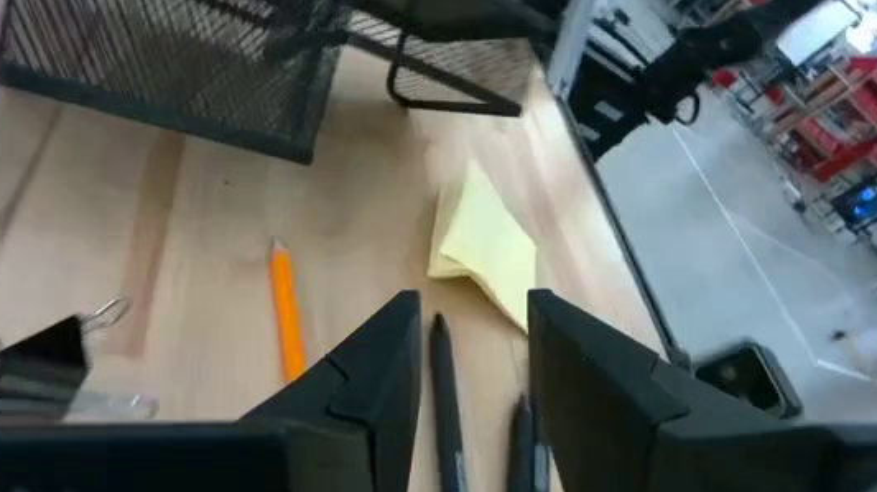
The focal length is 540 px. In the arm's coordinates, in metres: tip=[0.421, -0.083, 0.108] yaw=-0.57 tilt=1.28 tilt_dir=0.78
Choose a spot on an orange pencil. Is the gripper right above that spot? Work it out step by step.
Orange pencil: at (282, 273)
Where the gripper would land: (271, 483)
Gap right in the picture ≈ -0.015 m (as if seen from straight overhead; perspective puts the point's pixel right of the landing spot)
Gap up in the picture ≈ 0.076 m
Picture right, in the arm's axes = (cos(yaw), sin(yaw)) = (cos(-0.57), sin(-0.57)) = (0.842, -0.540)
Picture up, in the arm's axes = (-sin(yaw), cos(yaw)) = (0.540, 0.842)
Move = gap right × picture right + gap up × picture up = -0.015 × (0.842, -0.540) + 0.076 × (0.540, 0.842) = (0.028, 0.072) m
New position = tip + move = (0.421, -0.083) + (0.028, 0.072) = (0.449, -0.011) m
Length of the move = √(0.028² + 0.072²) = 0.077 m
Lined up (within 0.02 m)? 0.077 ≥ 0.02, so no
